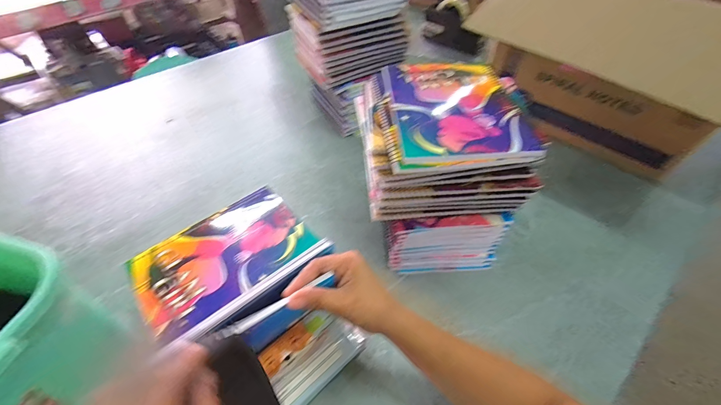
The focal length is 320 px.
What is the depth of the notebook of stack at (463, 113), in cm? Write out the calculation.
Edges: (398, 144), (540, 139)
True span: about 17.3 cm
Span in the image = sqrt((540 - 398)^2 + (144 - 139)^2) = 142 px
Distance from the camera = focal length * true span / span in the image = 320 * 17.3 / 142 = 39.0 cm
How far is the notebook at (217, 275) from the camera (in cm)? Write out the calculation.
Edges: (155, 337), (332, 242)
True span: about 26.2 cm
Span in the image = sqrt((332 - 155)^2 + (337 - 242)^2) = 201 px
Distance from the camera = focal length * true span / span in the image = 320 * 26.2 / 201 = 41.7 cm
